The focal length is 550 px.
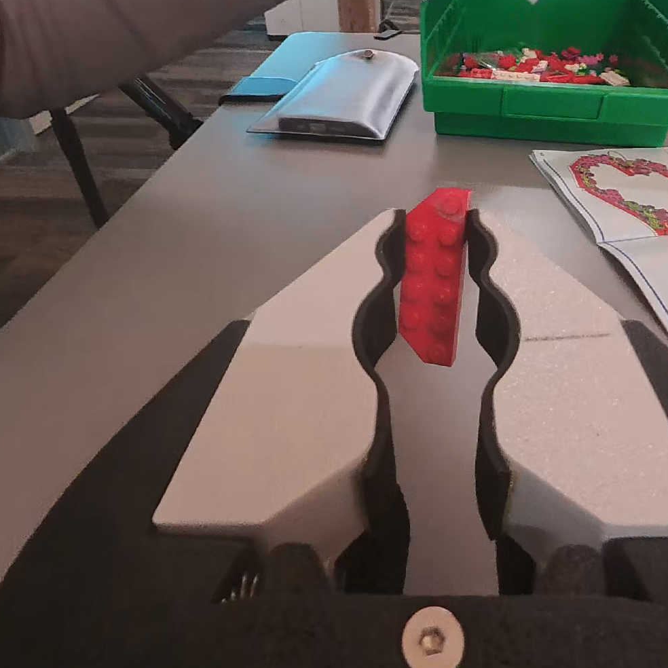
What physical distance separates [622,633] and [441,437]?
0.548 feet

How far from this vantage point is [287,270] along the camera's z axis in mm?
308

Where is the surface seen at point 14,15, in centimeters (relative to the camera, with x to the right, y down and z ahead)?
(-20.0, -20.9, 37.5)

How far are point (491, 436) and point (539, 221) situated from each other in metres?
0.285

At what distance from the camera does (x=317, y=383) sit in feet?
0.285

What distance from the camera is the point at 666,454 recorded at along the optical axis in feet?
0.220

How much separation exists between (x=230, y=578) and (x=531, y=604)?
3.2 cm

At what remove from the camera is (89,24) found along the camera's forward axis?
38.6 cm

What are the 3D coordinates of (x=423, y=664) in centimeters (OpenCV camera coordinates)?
(1.0, 3.1, 5.7)

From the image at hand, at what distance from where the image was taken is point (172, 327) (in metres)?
0.283

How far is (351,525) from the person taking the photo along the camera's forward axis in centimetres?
7.7

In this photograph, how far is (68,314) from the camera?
0.975 feet

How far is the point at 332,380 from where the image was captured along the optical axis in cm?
8.7

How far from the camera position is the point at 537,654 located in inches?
2.00

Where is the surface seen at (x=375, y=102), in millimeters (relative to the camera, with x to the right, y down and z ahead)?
(39, -203, 456)
